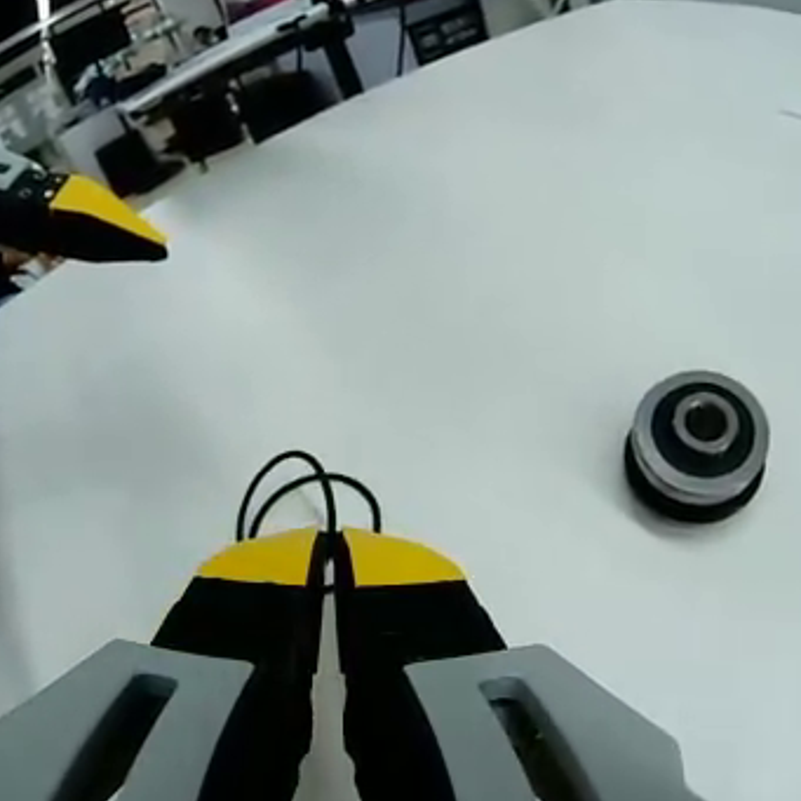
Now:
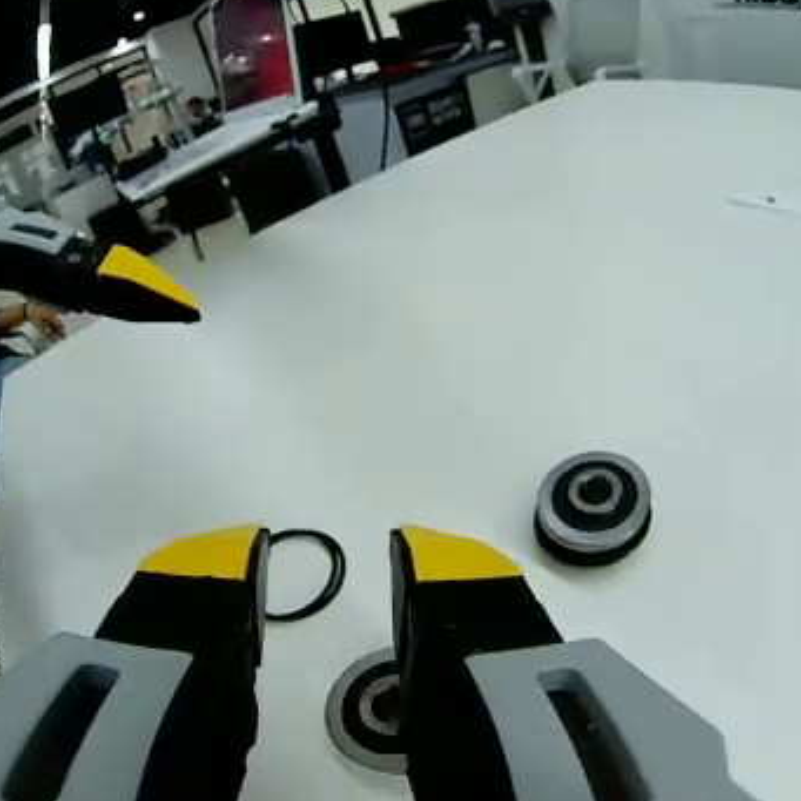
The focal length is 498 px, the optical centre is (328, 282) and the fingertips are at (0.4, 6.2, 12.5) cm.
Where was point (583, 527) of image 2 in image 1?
[692, 470]
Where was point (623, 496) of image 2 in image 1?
[739, 432]
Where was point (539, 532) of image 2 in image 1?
[633, 476]
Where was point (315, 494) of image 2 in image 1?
[344, 431]
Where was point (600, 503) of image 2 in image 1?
[712, 440]
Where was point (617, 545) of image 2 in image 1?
[732, 496]
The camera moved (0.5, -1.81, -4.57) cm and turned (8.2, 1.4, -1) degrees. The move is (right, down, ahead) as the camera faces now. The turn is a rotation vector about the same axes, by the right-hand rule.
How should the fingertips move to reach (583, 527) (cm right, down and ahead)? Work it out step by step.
Same point in image 1: (692, 470)
Lens distortion: too large to triangulate
Depth by eye ≈ 13.3 cm
Right of the camera ≈ 8.3 cm
Down from the camera ≈ 8.0 cm
Offset = (right, down, depth) - fingertips = (8.3, 8.0, 13.3) - (0.4, 6.2, 12.5) = (7.9, 1.8, 0.8) cm
Between the fingers? no
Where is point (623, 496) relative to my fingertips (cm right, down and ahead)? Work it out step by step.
Same point in image 1: (739, 432)
Lens distortion: too large to triangulate
Depth by eye ≈ 13.6 cm
Right of the camera ≈ 10.0 cm
Down from the camera ≈ 7.3 cm
Offset = (right, down, depth) - fingertips = (10.0, 7.3, 13.6) - (0.4, 6.2, 12.5) = (9.6, 1.1, 1.1) cm
Between the fingers? no
